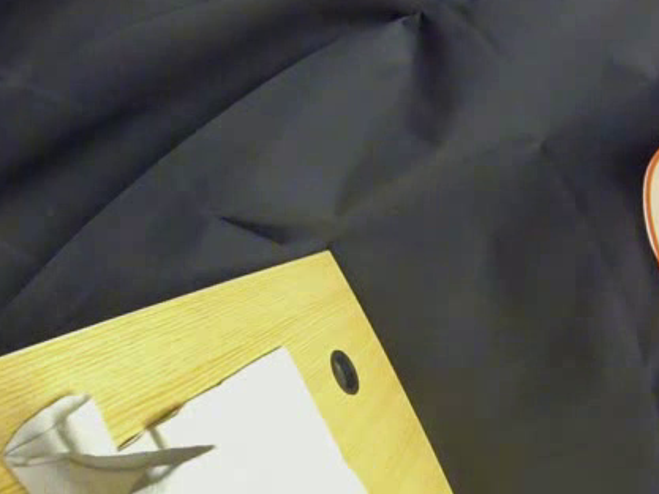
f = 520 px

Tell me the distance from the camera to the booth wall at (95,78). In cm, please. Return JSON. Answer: {"value_cm": 43.5}
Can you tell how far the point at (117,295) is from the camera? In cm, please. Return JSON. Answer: {"value_cm": 57.8}
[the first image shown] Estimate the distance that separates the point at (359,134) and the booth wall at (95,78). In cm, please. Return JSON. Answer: {"value_cm": 28.2}
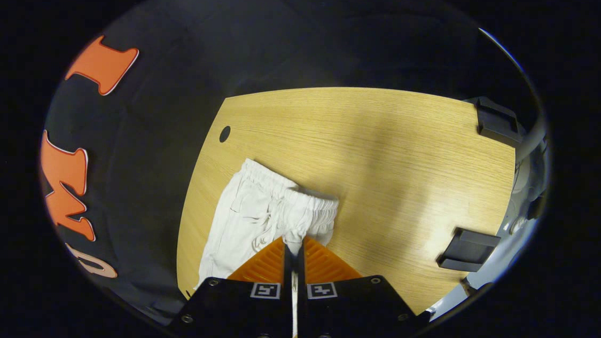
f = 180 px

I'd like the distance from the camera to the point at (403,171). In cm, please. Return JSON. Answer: {"value_cm": 17.9}
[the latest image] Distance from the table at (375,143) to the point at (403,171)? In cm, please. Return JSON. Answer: {"value_cm": 5.5}
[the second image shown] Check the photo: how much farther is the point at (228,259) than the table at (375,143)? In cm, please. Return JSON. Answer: {"value_cm": 8.3}
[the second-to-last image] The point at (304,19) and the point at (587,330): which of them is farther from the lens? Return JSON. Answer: {"value": "point at (587,330)"}
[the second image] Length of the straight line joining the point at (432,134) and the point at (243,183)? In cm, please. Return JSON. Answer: {"value_cm": 32.8}
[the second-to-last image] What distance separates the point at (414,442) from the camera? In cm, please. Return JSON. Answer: {"value_cm": 60.8}
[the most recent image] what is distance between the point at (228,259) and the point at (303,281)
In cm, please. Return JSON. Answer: {"value_cm": 29.9}
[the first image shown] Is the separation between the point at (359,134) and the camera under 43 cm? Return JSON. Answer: {"value": false}
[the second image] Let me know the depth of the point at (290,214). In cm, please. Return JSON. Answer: {"value_cm": 14.4}
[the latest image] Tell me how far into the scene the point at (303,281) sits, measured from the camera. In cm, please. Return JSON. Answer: {"value_cm": 7.8}
